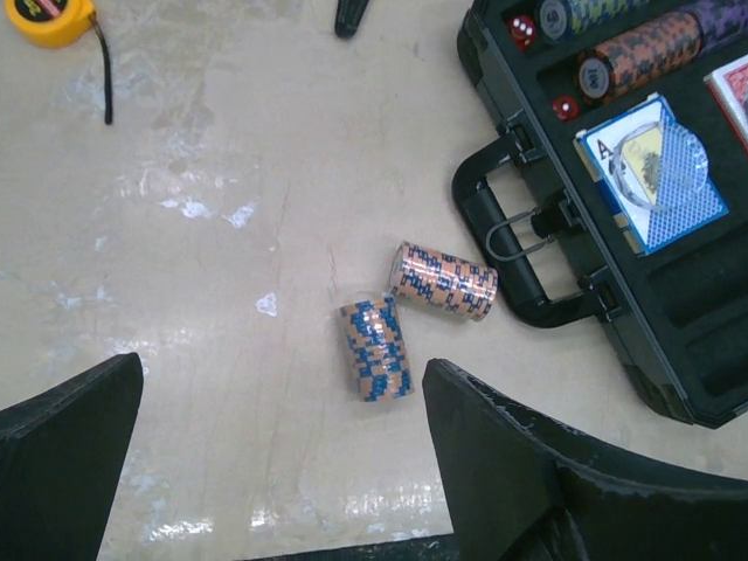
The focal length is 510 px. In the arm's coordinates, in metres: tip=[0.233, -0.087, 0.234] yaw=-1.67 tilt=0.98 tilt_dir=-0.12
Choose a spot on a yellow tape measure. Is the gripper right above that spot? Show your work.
Yellow tape measure: at (54, 23)
Going straight down, the gripper lands at: (287, 359)
Offset right in the picture: about -0.176 m
Offset up in the picture: about 0.247 m
Picture right, in the arm's axes = (cos(yaw), sin(yaw)) = (cos(-1.67), sin(-1.67)) = (-0.099, -0.995)
Picture up, in the arm's axes = (-sin(yaw), cos(yaw)) = (0.995, -0.099)
Move = offset right * picture right + offset up * picture up = -0.176 * (-0.099, -0.995) + 0.247 * (0.995, -0.099) = (0.263, 0.151) m
Target = tip + move = (0.233, -0.087) + (0.263, 0.151) = (0.496, 0.064) m
Distance to move = sqrt(0.263^2 + 0.151^2) = 0.303 m
Lined up (within 0.02 m)? 0.303 >= 0.02, so no
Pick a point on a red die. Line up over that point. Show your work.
Red die: at (521, 23)
Going straight down, the gripper lands at: (287, 359)
Offset right in the picture: about 0.165 m
Offset up in the picture: about 0.238 m
Picture right, in the arm's axes = (cos(yaw), sin(yaw)) = (cos(-1.67), sin(-1.67)) = (-0.099, -0.995)
Picture up, in the arm's axes = (-sin(yaw), cos(yaw)) = (0.995, -0.099)
Move = offset right * picture right + offset up * picture up = 0.165 * (-0.099, -0.995) + 0.238 * (0.995, -0.099) = (0.220, -0.188) m
Target = tip + move = (0.233, -0.087) + (0.220, -0.188) = (0.453, -0.275) m
Distance to move = sqrt(0.220^2 + (-0.188)^2) = 0.289 m
Lined up before moving (within 0.02 m)? 0.289 >= 0.02, so no
